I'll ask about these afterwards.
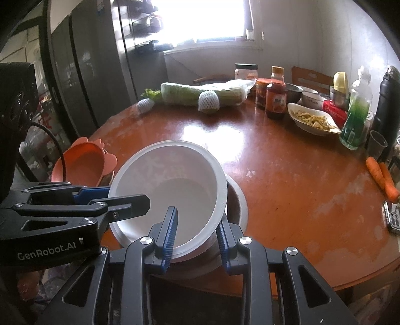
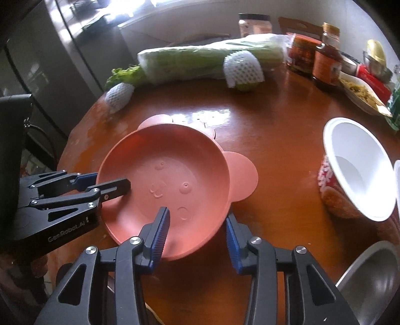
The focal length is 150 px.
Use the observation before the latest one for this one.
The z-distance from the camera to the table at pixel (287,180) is 22.2 centimeters.
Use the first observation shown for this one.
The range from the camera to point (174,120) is 42.5 centimeters.
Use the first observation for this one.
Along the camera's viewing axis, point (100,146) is 24.7 centimeters out.
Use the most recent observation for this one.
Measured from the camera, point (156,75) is 25.6 centimeters away.
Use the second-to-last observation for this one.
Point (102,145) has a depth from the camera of 25.0 centimeters.
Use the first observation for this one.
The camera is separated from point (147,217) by 15.1 centimeters.
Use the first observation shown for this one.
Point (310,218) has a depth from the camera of 16.6 centimeters.
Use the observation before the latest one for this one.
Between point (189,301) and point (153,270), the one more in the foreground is point (153,270).
